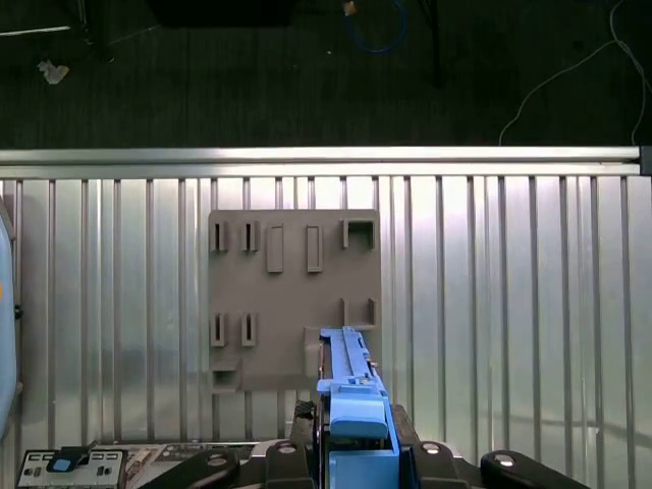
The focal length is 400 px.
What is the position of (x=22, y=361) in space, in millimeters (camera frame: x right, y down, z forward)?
(-368, 136, 484)

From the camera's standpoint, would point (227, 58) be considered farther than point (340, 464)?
Yes

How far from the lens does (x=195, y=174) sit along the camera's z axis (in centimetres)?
49.3

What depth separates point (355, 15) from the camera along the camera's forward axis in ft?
4.36

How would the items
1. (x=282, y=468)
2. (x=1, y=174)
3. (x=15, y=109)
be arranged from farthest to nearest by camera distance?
(x=15, y=109)
(x=1, y=174)
(x=282, y=468)

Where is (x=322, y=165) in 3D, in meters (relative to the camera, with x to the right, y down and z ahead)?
(-0.005, -0.103, 0.497)

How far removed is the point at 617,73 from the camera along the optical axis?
1368 mm

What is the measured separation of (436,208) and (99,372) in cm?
46.0

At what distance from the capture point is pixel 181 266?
0.49 metres

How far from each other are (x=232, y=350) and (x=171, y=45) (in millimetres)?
1217

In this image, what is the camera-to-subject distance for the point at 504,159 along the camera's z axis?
50.6 centimetres

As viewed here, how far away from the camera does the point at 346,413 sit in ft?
0.39

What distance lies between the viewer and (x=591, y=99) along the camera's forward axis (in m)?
1.36

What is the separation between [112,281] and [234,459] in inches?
17.87

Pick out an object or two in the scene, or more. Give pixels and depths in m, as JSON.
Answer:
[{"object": "grey fixture plate", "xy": [295, 302], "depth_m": 0.483}, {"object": "disk", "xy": [351, 392], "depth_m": 0.132}]

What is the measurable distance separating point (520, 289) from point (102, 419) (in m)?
0.54

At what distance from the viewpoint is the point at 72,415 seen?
484 millimetres

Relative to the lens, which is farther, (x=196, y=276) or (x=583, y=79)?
(x=583, y=79)
